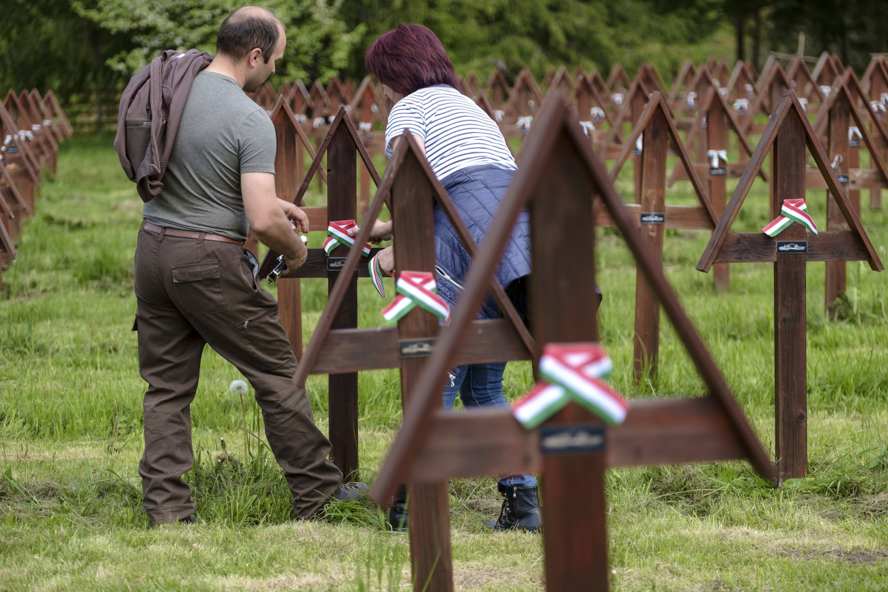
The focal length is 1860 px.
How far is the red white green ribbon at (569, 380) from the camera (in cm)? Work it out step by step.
Edges: (511, 406), (628, 406)
True size ≈ 17.4 cm
Apparent size = 628 - 511 = 117 px
Distance = focal length × true size / apparent size = 1860 × 17.4 / 117 = 276.6 cm
